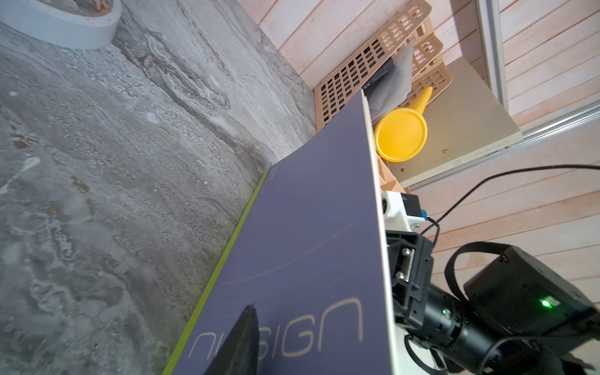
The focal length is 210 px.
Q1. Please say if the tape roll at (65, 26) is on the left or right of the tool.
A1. left

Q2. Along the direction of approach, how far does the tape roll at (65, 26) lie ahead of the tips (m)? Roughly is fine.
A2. approx. 0.12 m

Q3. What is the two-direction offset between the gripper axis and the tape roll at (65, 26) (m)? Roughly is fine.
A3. left 0.16 m; up 0.12 m

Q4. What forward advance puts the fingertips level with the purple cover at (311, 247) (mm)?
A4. approx. 25 mm

